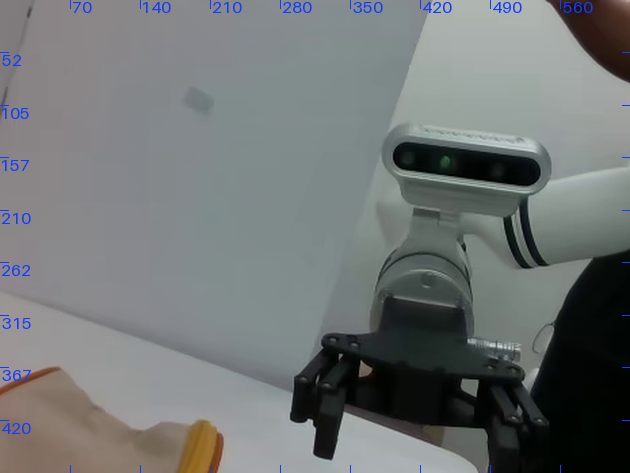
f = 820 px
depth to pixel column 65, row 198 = 891 mm
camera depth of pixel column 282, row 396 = 856 mm
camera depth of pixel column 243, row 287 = 884 mm
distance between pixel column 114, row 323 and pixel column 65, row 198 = 145 mm
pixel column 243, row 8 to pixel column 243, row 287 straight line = 291 mm
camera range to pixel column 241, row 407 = 786 mm
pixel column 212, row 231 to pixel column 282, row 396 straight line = 189 mm
